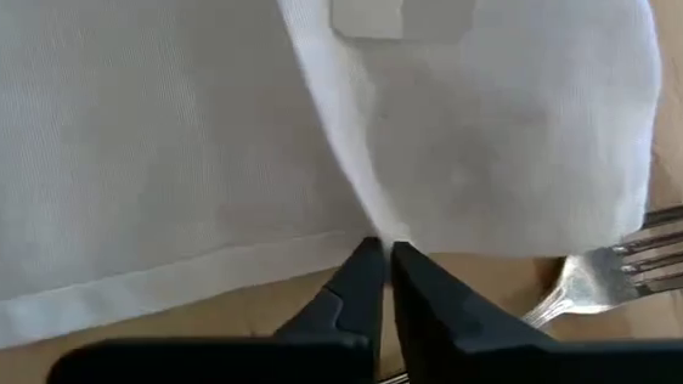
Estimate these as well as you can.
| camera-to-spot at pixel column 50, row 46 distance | 11.3 cm |
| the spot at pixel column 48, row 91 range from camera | 11.3 cm |
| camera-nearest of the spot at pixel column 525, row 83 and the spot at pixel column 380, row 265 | the spot at pixel column 380, row 265 |
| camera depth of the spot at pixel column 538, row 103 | 12.2 cm |
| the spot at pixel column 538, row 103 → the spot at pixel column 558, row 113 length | 0.7 cm |
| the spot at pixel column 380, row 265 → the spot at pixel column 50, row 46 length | 11.1 cm |
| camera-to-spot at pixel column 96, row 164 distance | 11.5 cm |
